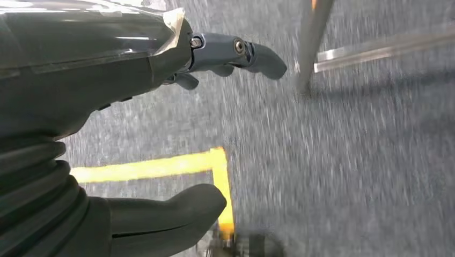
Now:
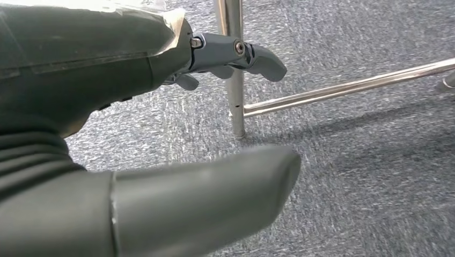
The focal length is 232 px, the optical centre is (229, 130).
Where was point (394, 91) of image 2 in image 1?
out of view
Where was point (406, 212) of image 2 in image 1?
out of view
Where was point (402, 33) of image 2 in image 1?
out of view
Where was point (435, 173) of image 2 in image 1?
out of view
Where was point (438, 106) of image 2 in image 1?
out of view
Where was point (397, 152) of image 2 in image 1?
out of view
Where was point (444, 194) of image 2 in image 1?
out of view
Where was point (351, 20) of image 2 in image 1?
out of view
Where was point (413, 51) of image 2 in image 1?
out of view
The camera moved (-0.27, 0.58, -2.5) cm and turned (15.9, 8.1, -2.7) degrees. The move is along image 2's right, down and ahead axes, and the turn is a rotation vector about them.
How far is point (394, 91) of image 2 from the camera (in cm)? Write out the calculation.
In image 1: out of view, so can't triangulate
Depth ≈ 34.9 cm
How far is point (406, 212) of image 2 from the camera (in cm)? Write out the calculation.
In image 1: out of view, so can't triangulate
Depth ≈ 30.5 cm
